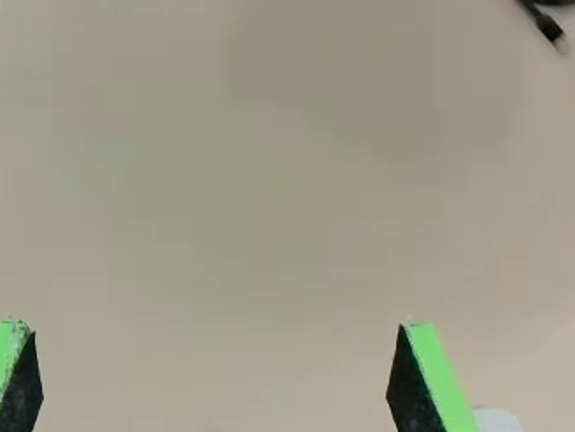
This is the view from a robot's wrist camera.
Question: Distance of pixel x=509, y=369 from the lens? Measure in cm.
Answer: 45.3 cm

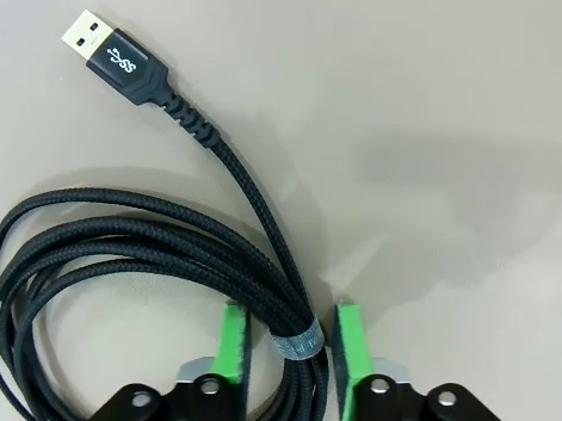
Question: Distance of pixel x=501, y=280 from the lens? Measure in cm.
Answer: 14.8 cm

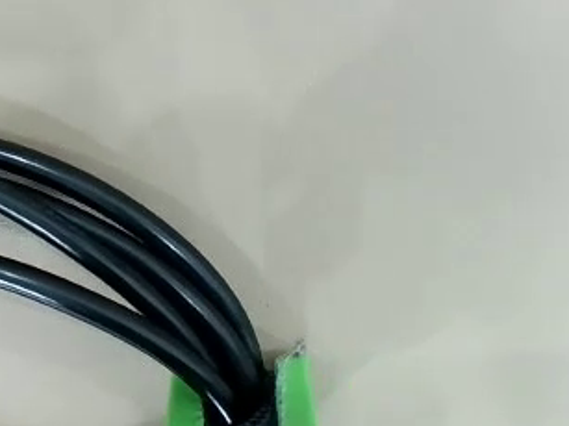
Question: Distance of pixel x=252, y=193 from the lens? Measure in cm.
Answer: 13.8 cm

